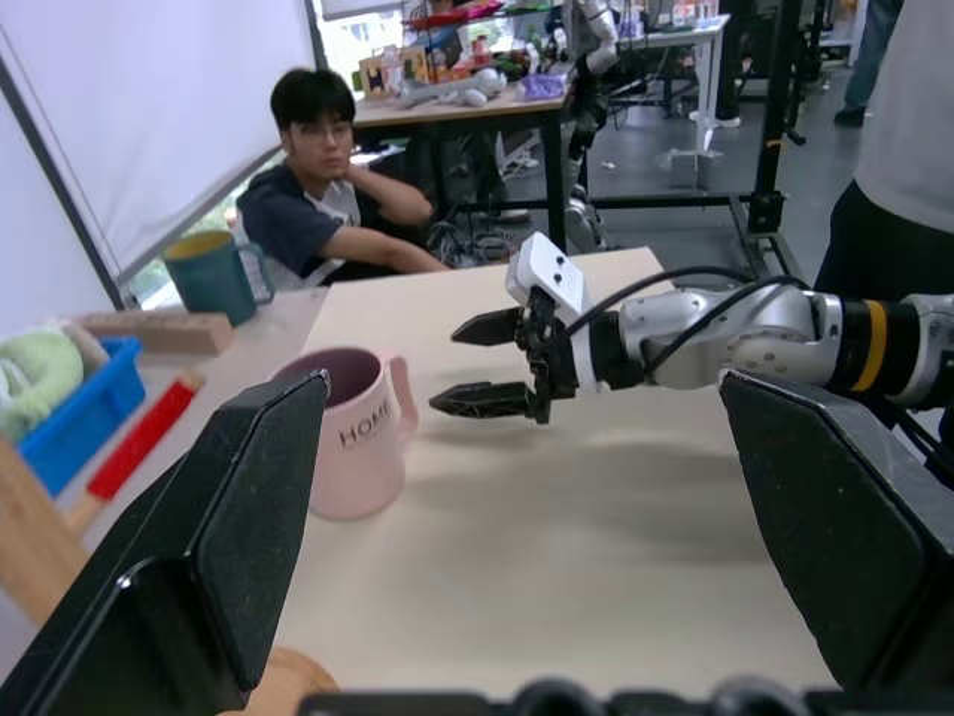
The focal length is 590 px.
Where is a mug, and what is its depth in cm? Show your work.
Location: (359, 463)
Opposite edges: (333, 349), (380, 509)
Apparent size = sqrt((380 - 333)^2 + (509 - 349)^2) = 167 px
Actual size: about 12.0 cm
Distance from the camera = focal length * actual size / apparent size = 590 * 12.0 / 167 = 42.4 cm
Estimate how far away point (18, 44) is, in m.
0.812
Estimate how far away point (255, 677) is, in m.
0.071
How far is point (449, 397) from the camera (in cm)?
46.8
